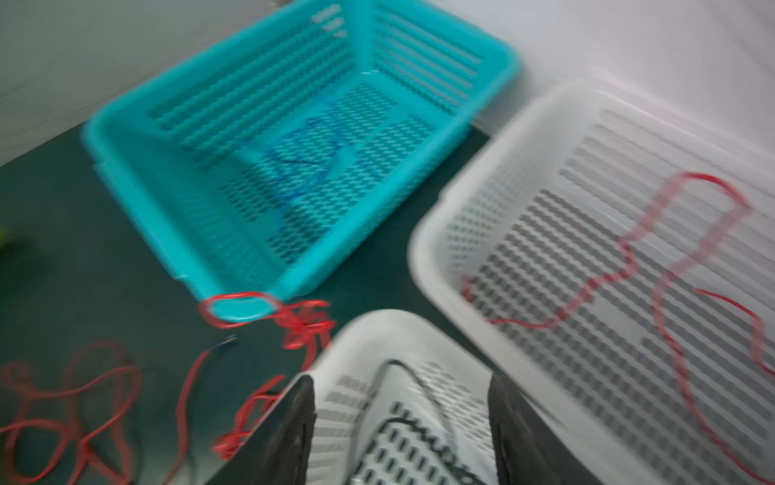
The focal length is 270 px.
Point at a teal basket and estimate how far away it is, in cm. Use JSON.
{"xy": [259, 155], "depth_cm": 35.9}
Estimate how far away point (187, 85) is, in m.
0.284
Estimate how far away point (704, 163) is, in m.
0.238
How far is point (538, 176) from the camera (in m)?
0.326
